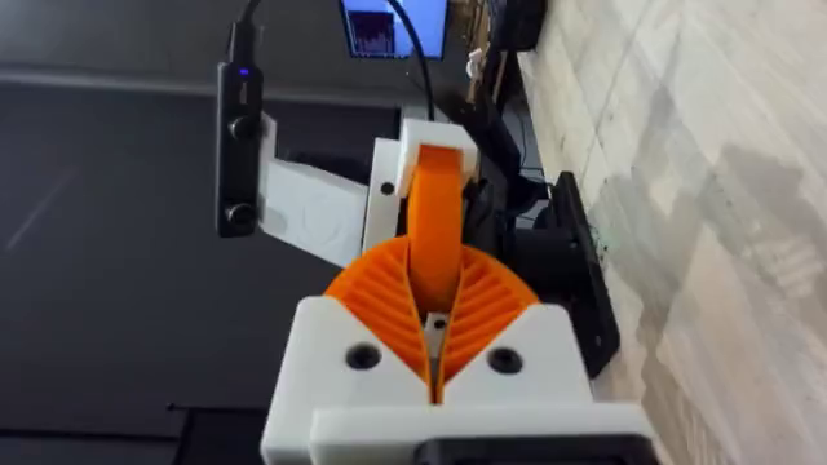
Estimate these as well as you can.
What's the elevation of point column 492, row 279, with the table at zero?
14.6 centimeters.
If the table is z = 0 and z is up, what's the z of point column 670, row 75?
0.0 centimeters.
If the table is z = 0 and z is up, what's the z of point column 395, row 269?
17.5 centimeters.
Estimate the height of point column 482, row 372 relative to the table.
15.4 centimeters.
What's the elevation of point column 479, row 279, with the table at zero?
14.9 centimeters.
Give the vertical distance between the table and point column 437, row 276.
16.2 centimeters.
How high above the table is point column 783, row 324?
0.0 centimeters.
